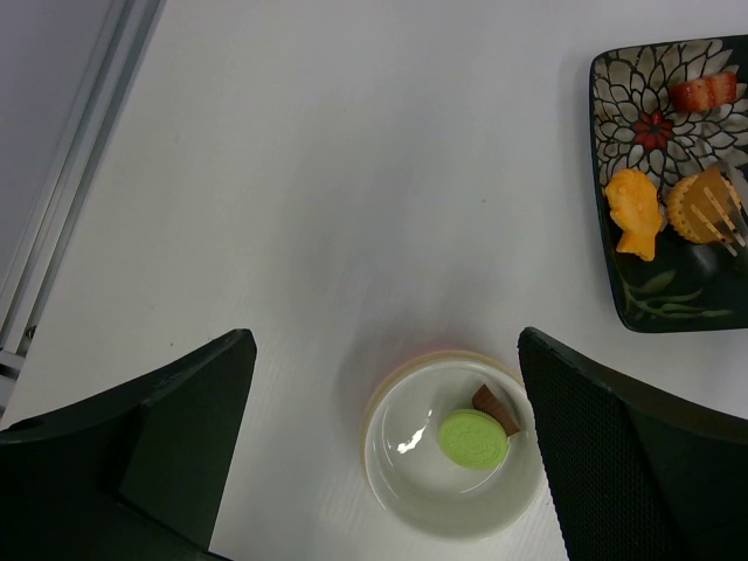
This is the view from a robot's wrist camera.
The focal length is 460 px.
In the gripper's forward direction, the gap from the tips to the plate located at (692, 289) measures 11.7 cm.
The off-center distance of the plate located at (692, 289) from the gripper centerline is 21.3 cm right.
